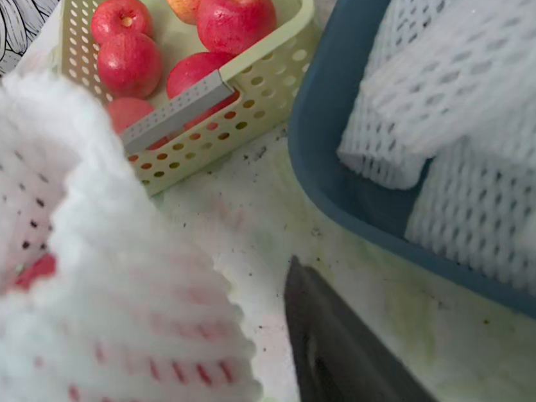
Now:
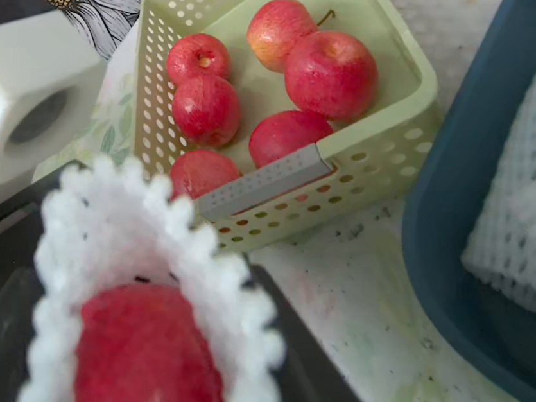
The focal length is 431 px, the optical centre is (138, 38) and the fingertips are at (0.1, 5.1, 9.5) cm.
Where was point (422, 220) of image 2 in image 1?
[303, 121]
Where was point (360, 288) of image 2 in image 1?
[264, 199]
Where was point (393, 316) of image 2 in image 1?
[290, 216]
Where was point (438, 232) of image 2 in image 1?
[317, 130]
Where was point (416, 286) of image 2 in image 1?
[300, 177]
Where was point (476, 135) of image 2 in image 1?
[347, 49]
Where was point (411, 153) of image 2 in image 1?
[299, 74]
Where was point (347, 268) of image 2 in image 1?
[254, 185]
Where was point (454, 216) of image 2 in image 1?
[330, 117]
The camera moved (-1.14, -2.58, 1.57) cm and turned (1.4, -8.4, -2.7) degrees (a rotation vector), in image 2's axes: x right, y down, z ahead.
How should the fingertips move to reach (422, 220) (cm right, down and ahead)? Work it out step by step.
In image 1: (303, 121)
Lens distortion: small, but non-square pixels can throw off triangulation
Depth: about 19.1 cm
Right of the camera: about 12.6 cm
Down from the camera: about 7.5 cm
Offset = (right, down, depth) - fingertips = (12.6, 7.5, 19.1) - (0.1, 5.1, 9.5) = (12.5, 2.4, 9.6) cm
If I closed now, would that point be between the fingertips? no
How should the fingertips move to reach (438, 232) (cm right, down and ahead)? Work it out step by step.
In image 1: (317, 130)
Lens distortion: small, but non-square pixels can throw off triangulation
Depth: about 19.4 cm
Right of the camera: about 13.5 cm
Down from the camera: about 8.1 cm
Offset = (right, down, depth) - fingertips = (13.5, 8.1, 19.4) - (0.1, 5.1, 9.5) = (13.4, 3.0, 9.9) cm
If I closed now, would that point be between the fingertips? no
